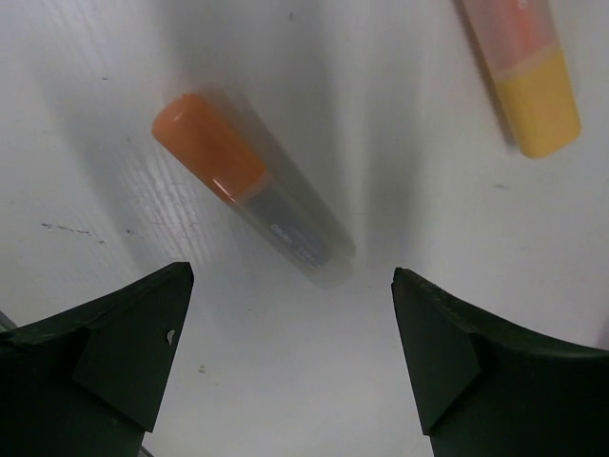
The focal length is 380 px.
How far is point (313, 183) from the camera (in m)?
0.171
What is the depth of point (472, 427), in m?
0.078
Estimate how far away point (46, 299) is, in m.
0.197
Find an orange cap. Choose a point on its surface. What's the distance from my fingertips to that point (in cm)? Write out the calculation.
Where the fingertips would meet: at (289, 273), depth ≈ 14.9 cm
Orange cap: at (188, 128), depth ≈ 13.3 cm
Ahead = object depth − fingertip depth = 13.3 − 14.9 = -1.6 cm
Right of the fingertips ≈ -3.5 cm
Down from the fingertips ≈ -5.4 cm
Distance = √(ahead² + right² + down²) = √((-1.6)² + (-3.5)² + (-5.4)²) = 6.6 cm
